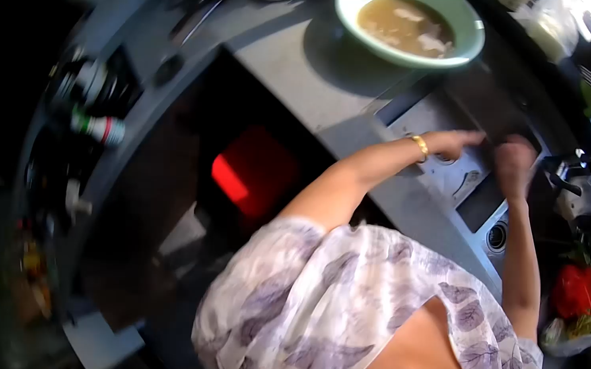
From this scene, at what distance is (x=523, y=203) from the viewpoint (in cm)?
29.9

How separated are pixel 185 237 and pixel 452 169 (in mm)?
1463

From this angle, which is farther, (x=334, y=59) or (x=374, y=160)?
(x=334, y=59)

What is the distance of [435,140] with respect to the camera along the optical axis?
0.39m

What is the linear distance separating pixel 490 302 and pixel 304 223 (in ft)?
0.86

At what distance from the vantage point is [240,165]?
102.6 centimetres

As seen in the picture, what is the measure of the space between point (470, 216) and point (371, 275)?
587 millimetres

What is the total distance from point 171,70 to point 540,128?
1112 mm

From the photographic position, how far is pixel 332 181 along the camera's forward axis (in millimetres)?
321

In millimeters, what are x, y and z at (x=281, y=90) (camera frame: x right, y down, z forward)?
(-39, -231, 573)

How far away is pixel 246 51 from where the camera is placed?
0.61 m

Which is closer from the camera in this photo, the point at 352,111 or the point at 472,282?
the point at 472,282

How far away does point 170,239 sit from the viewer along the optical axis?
56.05 inches

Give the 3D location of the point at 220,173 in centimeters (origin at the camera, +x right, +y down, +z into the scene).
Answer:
(-28.7, -4.6, 91.0)

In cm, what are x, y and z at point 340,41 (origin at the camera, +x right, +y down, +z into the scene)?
(10.3, -38.2, 56.3)

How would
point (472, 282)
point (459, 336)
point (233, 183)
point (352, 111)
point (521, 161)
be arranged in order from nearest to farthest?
point (459, 336)
point (472, 282)
point (521, 161)
point (352, 111)
point (233, 183)

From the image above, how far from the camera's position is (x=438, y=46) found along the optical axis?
0.47 meters

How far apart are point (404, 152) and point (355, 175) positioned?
10.4 cm

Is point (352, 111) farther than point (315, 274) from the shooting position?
Yes

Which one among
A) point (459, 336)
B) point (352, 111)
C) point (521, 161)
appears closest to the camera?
point (459, 336)

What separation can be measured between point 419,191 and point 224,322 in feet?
1.55

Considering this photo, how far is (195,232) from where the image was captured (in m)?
1.43

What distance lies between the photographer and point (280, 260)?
198mm
